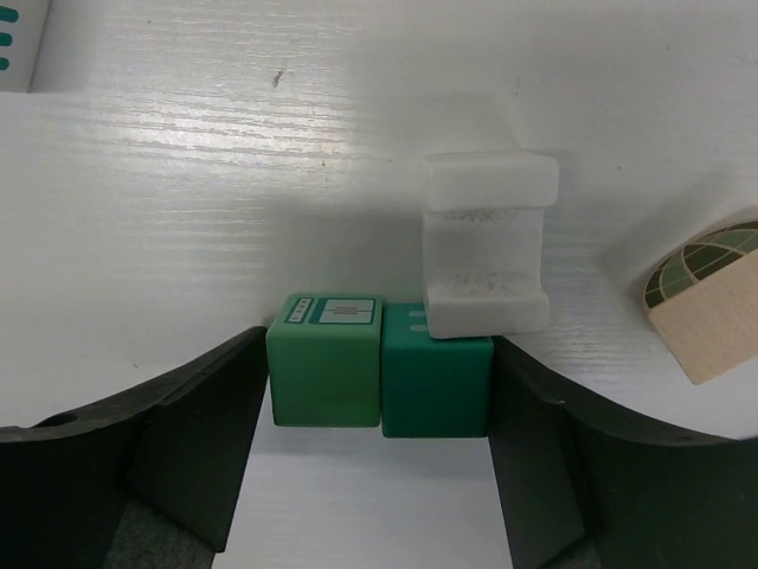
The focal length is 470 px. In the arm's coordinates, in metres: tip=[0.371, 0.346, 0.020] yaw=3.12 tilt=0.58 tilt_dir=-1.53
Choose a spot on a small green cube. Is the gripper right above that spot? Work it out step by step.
Small green cube: at (325, 337)
Where the gripper would land: (371, 340)
Offset right in the picture ≈ -0.009 m
Offset up in the picture ≈ 0.013 m
Picture right, in the arm's axes = (cos(yaw), sin(yaw)) = (cos(3.12), sin(3.12)) = (-1.000, 0.022)
Picture up, in the arm's axes = (-sin(yaw), cos(yaw)) = (-0.022, -1.000)
Move = offset right × picture right + offset up × picture up = -0.009 × (-1.000, 0.022) + 0.013 × (-0.022, -1.000) = (0.009, -0.013) m
Goal = tip + move = (0.371, 0.346) + (0.009, -0.013) = (0.380, 0.333) m
Length of the move = √(0.009² + (-0.013)²) = 0.016 m
Lined up (within 0.02 m)? 0.016 < 0.02, so yes
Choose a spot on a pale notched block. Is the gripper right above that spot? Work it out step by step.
Pale notched block: at (467, 180)
Where the gripper would land: (371, 340)
Offset right in the picture ≈ 0.025 m
Offset up in the picture ≈ 0.053 m
Picture right, in the arm's axes = (cos(yaw), sin(yaw)) = (cos(3.12), sin(3.12)) = (-1.000, 0.022)
Picture up, in the arm's axes = (-sin(yaw), cos(yaw)) = (-0.022, -1.000)
Move = offset right × picture right + offset up × picture up = 0.025 × (-1.000, 0.022) + 0.053 × (-0.022, -1.000) = (-0.026, -0.052) m
Goal = tip + move = (0.371, 0.346) + (-0.026, -0.052) = (0.345, 0.294) m
Length of the move = √((-0.026)² + (-0.052)²) = 0.058 m
Lined up (within 0.02 m)? 0.058 ≥ 0.02, so no
